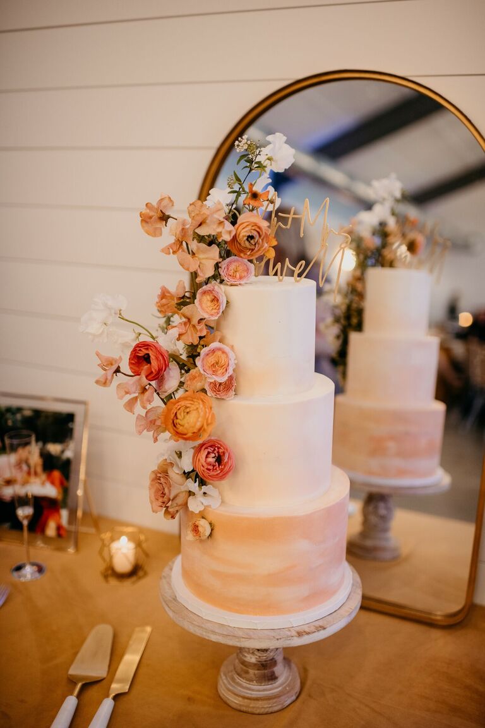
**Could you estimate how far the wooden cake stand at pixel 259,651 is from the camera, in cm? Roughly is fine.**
113cm

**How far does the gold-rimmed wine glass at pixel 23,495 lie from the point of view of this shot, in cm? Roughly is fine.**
139cm

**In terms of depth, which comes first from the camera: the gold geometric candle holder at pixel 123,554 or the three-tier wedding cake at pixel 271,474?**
The three-tier wedding cake

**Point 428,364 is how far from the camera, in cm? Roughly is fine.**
127cm

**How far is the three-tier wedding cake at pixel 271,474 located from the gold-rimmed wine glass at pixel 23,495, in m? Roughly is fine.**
0.50m

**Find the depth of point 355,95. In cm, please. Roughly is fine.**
125cm

